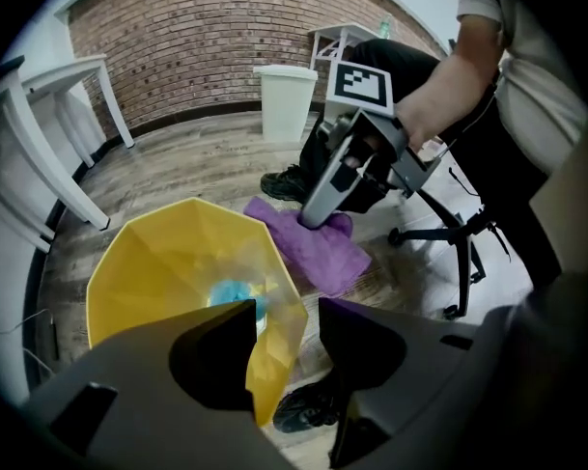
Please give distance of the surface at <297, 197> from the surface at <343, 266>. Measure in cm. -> 40.9
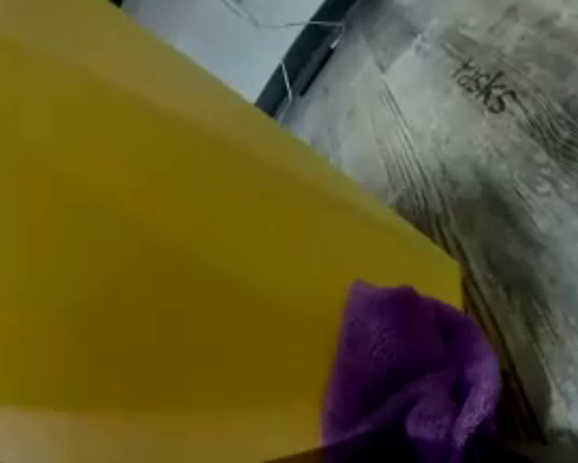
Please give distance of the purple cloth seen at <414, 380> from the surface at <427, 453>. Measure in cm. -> 2.7
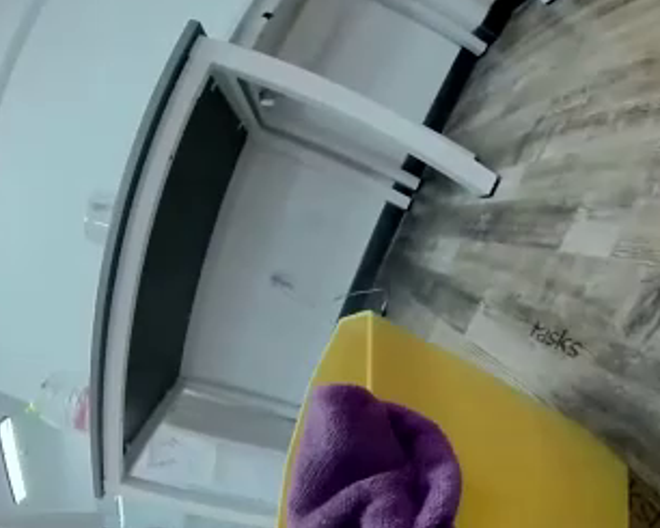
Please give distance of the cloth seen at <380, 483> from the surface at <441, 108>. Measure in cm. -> 165.5
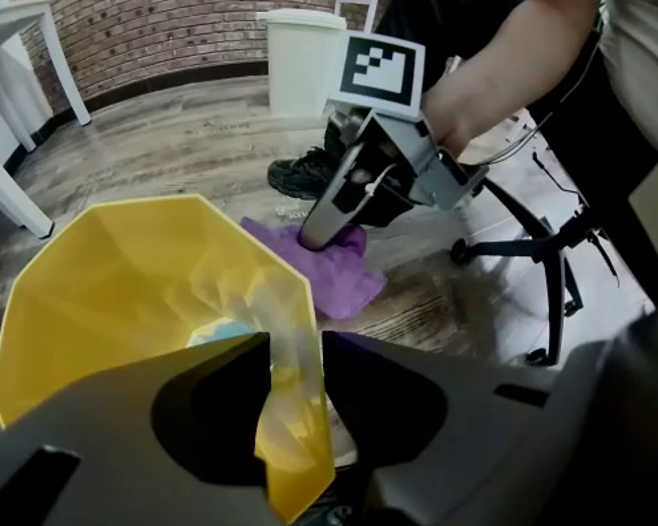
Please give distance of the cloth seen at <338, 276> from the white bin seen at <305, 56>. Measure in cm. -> 81.6
